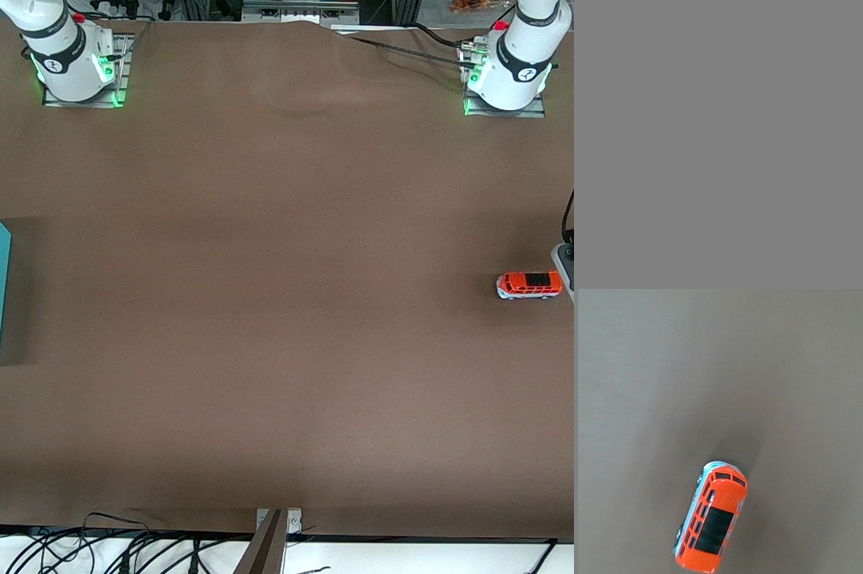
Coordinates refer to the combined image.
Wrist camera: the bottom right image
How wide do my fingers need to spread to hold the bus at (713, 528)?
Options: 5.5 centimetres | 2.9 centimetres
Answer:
5.5 centimetres
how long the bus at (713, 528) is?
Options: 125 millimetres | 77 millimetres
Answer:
125 millimetres
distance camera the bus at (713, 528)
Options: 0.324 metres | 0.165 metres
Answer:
0.324 metres
